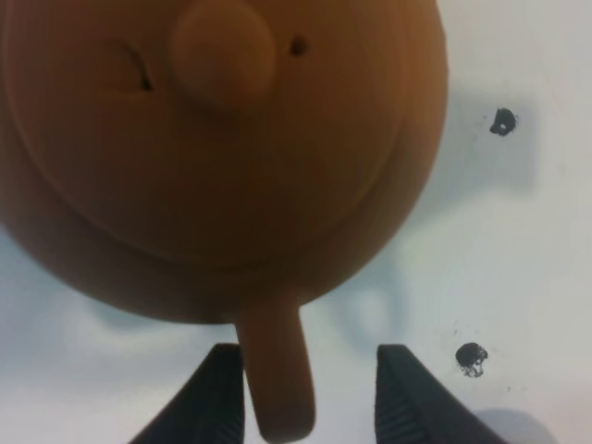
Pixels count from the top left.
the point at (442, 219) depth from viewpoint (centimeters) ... 16.0
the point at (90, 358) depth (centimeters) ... 14.5
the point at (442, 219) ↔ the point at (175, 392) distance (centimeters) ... 8.8
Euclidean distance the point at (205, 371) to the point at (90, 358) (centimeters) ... 5.5
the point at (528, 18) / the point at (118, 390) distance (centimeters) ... 14.9
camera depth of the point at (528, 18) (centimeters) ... 15.6
